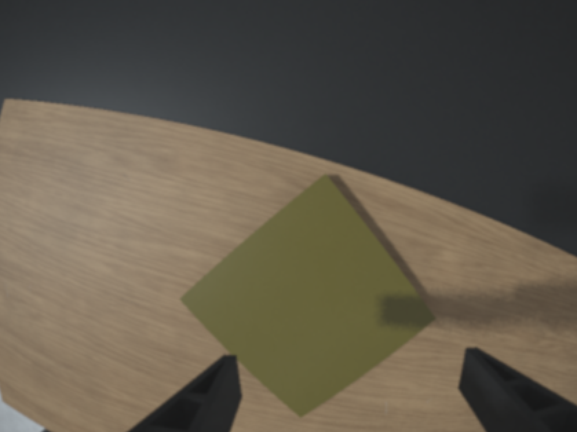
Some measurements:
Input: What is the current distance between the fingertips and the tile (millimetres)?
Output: 73 mm
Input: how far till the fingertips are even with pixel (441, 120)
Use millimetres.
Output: 86 mm
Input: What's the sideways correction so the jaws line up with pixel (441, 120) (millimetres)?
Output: 57 mm to the right
